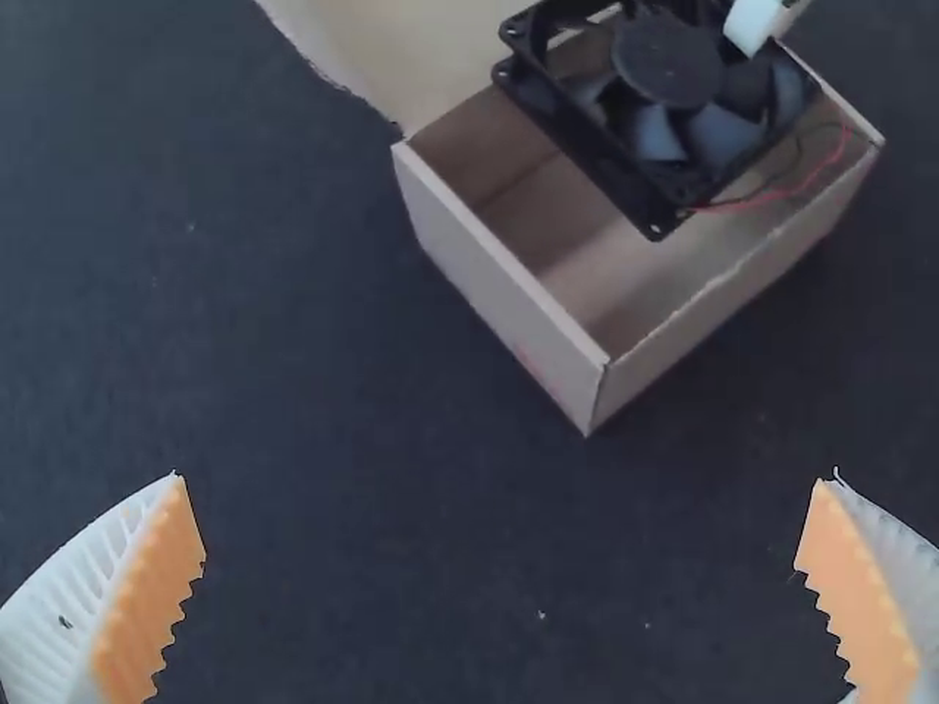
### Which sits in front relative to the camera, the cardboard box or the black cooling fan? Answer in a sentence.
In this photo, of the cardboard box and the black cooling fan, the one closer to the camera is the black cooling fan.

